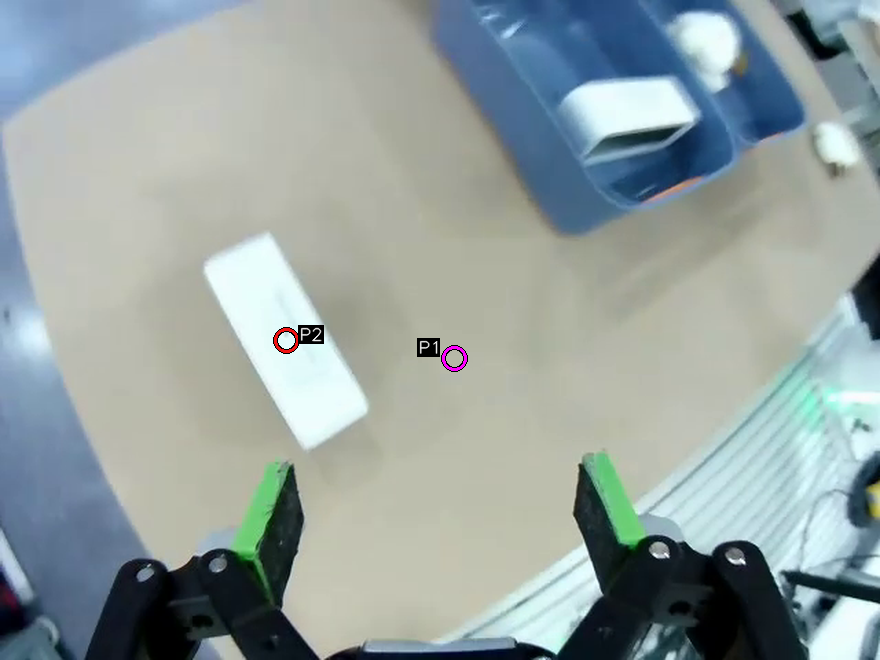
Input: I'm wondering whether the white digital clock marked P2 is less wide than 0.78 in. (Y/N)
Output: N
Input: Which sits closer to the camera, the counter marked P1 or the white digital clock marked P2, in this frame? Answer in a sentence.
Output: Pretty sure it's the white digital clock.
